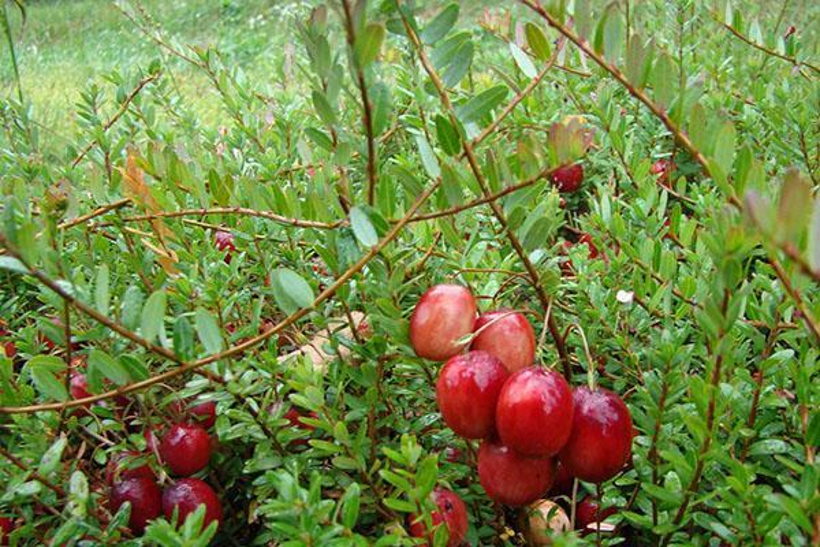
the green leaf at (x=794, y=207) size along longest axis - 1.2cm
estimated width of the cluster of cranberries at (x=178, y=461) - 3.3cm
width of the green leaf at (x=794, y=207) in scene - 0.5cm
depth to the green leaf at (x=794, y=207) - 19.9cm
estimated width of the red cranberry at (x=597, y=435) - 1.2cm
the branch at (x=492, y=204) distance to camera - 25.1cm
